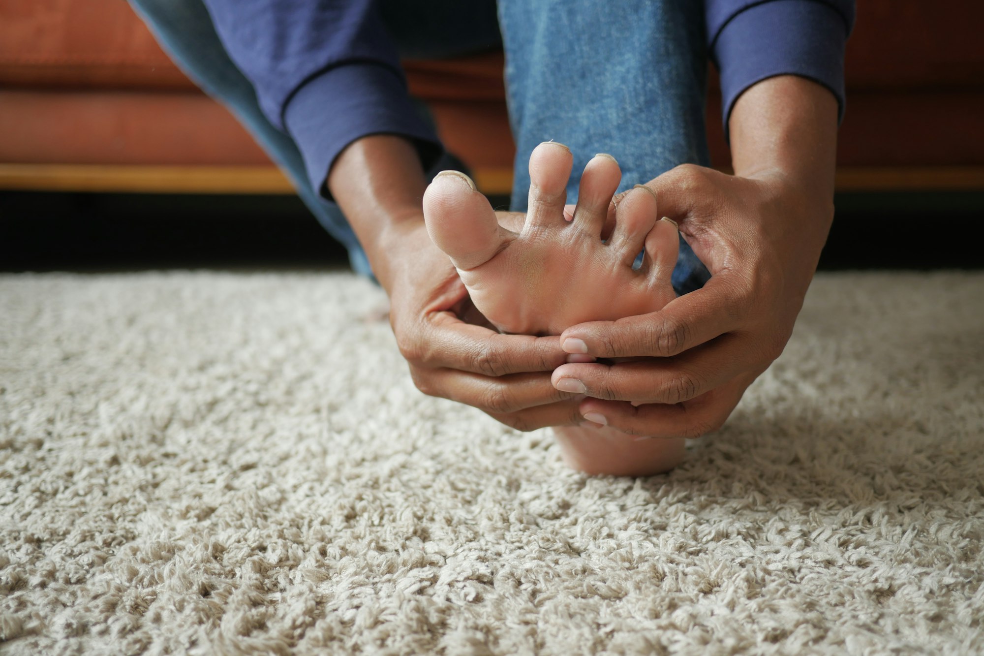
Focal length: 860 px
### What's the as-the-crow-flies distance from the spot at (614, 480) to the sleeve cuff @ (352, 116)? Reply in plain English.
The spot at (614, 480) and the sleeve cuff @ (352, 116) sit about 11 inches from each other.

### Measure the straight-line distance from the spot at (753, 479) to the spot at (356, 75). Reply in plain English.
The spot at (356, 75) lies at a distance from the spot at (753, 479) of about 15 inches.

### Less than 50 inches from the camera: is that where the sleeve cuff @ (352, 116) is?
Yep.

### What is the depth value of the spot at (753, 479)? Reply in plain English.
The range from the camera to the spot at (753, 479) is 20 inches.

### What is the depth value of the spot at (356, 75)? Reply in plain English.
The range from the camera to the spot at (356, 75) is 23 inches.

